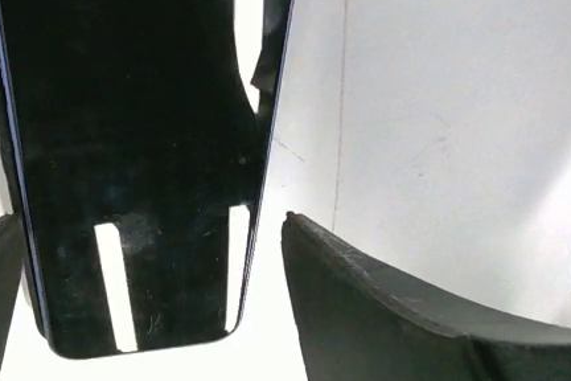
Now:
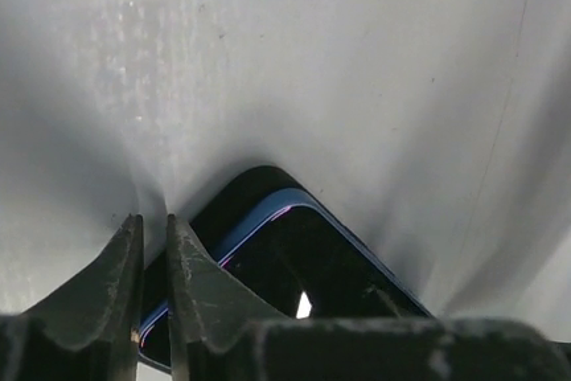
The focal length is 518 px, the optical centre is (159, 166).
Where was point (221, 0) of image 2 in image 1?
out of view
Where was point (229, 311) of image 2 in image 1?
on the gripper
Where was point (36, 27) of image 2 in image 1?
out of view
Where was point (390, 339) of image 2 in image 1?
on the gripper
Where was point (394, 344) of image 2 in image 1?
on the gripper
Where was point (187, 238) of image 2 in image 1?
on the gripper
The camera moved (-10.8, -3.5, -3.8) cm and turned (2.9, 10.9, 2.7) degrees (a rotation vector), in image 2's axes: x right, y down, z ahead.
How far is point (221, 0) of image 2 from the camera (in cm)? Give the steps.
In image 1: out of view, so can't triangulate
Estimated depth ≈ 12.4 cm
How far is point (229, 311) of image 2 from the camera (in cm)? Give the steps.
In image 1: it moves with the camera, so can't triangulate
Estimated depth ≈ 8.1 cm
